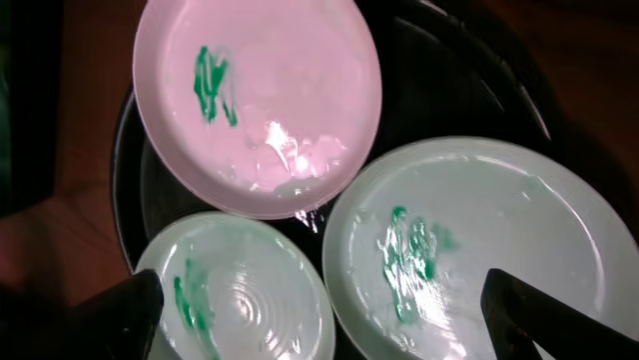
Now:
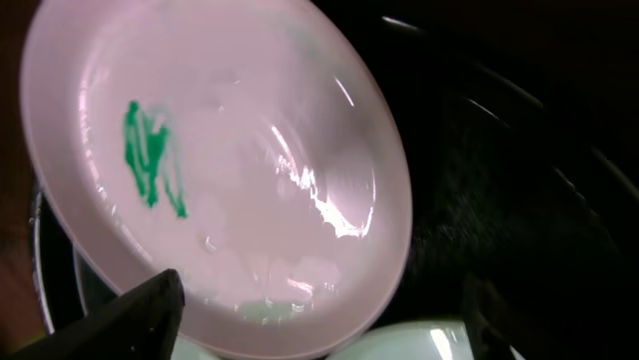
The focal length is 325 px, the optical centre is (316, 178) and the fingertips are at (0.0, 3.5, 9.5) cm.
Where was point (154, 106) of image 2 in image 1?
[218, 48]
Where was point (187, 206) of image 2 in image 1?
[238, 115]
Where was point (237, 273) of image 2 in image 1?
[272, 160]
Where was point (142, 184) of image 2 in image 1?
[205, 105]
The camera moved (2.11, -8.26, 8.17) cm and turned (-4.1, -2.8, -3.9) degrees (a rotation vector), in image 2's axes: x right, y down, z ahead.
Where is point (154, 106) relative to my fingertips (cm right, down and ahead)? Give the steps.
Match in image 1: (218, 48)
Lens distortion: small
Without the rotation = (218, 48) rotated by (4.1, 2.8, 3.9) degrees = (242, 16)
Parallax in y = 16 - 106 = -90 px
Pixels from centre = 16 - 178 = -162 px
Depth = (focal length * move down - pixels from centre * move ahead) / parallax = (325 * (-8.26) - (-162) * 8.17) / (-90) = (-2684.5 - (-1323.54)) / (-90) = -1360.96 / (-90) = 15.1 cm
Right of the camera = (x - centre x) * depth / focal length = (154 - 316) * 15.1 / 325 = -7.5 cm
Down from the camera = (y - centre y) * depth / focal length = (106 - 178) * 15.1 / 325 = -3.3 cm
From the fingertips = (right, down, depth) - fingertips = (-7.5, -3.3, 15.1) - (0.0, 3.5, 9.5) = (-7.5, -6.8, 5.6) cm
Between the fingers? no
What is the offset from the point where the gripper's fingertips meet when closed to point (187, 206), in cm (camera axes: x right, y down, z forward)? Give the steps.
Match in image 1: (238, 115)
Lens distortion: small
Without the rotation = (238, 115) rotated by (4.1, 2.8, 3.9) degrees = (259, 87)
Parallax in y = 87 - 206 = -119 px
Pixels from centre = 87 - 178 = -91 px
Depth = (focal length * move down - pixels from centre * move ahead) / parallax = (325 * (-8.26) - (-91) * 8.17) / (-119) = (-2684.5 - (-743.47)) / (-119) = -1941.03 / (-119) = 16.3 cm
Right of the camera = (x - centre x) * depth / focal length = (187 - 316) * 16.3 / 325 = -6.5 cm
Down from the camera = (y - centre y) * depth / focal length = (206 - 178) * 16.3 / 325 = 1.4 cm
From the fingertips = (right, down, depth) - fingertips = (-6.5, 1.4, 16.3) - (0.0, 3.5, 9.5) = (-6.5, -2.1, 6.8) cm
Between the fingers? no
